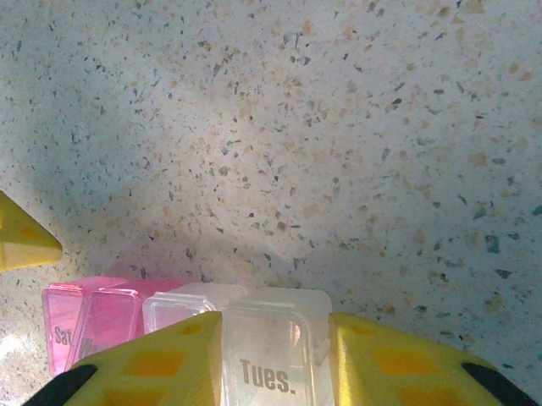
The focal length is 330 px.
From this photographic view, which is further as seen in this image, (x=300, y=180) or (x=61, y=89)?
(x=61, y=89)

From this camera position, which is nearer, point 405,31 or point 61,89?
point 405,31

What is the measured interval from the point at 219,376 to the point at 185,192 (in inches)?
2.67

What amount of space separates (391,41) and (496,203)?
51mm

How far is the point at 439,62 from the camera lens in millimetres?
86

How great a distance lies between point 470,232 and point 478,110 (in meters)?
0.031

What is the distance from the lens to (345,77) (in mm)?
97

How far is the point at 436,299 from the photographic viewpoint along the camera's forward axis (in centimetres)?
9.0

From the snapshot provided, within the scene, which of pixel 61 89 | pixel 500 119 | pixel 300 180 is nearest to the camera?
pixel 500 119

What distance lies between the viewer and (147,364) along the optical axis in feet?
0.219

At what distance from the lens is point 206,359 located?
68 millimetres

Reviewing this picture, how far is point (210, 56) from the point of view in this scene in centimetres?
11.8

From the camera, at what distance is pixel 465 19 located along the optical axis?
0.083 meters

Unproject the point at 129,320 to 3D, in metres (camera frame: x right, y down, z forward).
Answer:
(-0.047, 0.038, 0.109)

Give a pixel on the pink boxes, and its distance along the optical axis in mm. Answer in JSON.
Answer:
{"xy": [93, 321], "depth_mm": 116}

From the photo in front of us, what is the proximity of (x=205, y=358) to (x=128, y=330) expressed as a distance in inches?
2.15

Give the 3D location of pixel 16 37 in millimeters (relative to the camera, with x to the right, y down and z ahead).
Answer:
(-131, -86, 168)

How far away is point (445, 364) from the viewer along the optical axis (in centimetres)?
6.2
